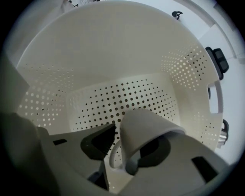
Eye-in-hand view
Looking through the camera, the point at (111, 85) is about 16.2 cm away.
